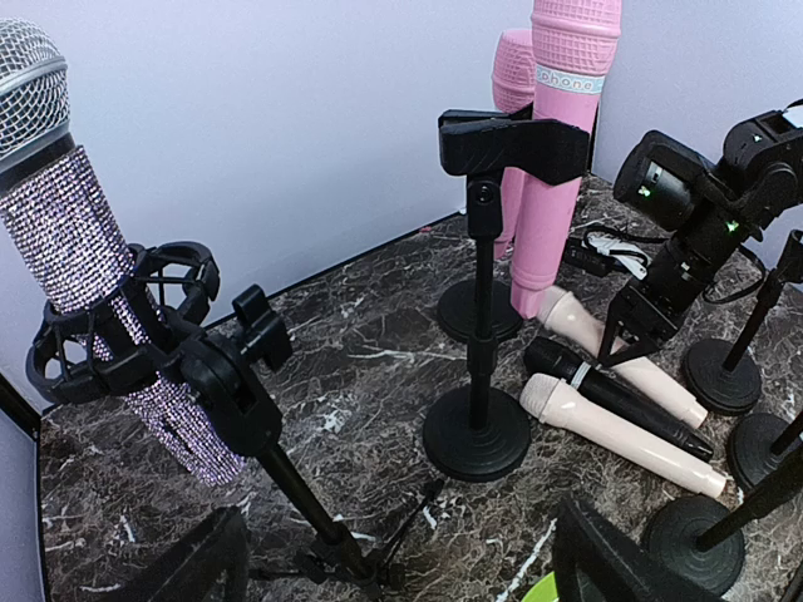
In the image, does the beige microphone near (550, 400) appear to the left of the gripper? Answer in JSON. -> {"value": false}
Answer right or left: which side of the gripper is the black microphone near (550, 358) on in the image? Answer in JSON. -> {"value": "right"}
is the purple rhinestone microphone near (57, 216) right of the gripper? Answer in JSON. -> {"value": false}
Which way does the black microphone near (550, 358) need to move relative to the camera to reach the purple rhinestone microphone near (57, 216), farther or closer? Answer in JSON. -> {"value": "closer"}
